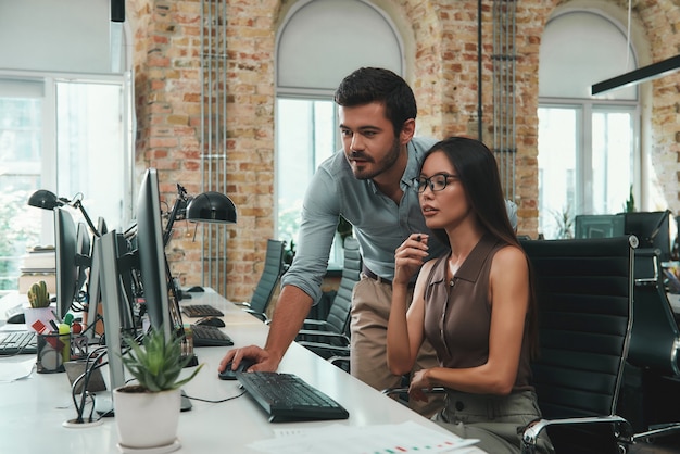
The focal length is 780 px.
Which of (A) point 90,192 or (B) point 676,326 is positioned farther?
(A) point 90,192

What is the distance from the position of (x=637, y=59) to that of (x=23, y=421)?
23.7ft

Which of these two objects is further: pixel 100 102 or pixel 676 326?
pixel 100 102

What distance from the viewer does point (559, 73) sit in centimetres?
731

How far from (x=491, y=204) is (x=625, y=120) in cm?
610

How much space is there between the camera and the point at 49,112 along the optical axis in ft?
20.2

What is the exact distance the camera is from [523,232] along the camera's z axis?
254 inches

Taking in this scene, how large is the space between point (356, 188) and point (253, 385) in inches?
37.5

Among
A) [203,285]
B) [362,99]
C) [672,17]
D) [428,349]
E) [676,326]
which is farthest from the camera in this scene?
[672,17]

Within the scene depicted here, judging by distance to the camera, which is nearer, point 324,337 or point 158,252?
point 158,252

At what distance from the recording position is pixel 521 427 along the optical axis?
6.03 ft

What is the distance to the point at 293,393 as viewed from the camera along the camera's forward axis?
164cm

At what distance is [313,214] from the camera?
250 centimetres

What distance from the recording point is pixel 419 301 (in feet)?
7.29

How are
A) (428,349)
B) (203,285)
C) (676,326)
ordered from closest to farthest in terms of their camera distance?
(428,349) < (676,326) < (203,285)

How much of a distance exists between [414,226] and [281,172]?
4.16 meters

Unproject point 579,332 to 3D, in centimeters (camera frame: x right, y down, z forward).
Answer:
(64, 28, 210)

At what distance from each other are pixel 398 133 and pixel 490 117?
4.31m

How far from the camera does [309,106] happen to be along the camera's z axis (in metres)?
6.67

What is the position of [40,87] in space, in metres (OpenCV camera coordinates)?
(-2.37, -1.11, 6.18)

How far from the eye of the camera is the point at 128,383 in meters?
1.34

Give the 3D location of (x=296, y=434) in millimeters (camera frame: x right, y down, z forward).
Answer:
(-79, 372, 1397)

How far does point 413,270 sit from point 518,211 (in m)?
4.56
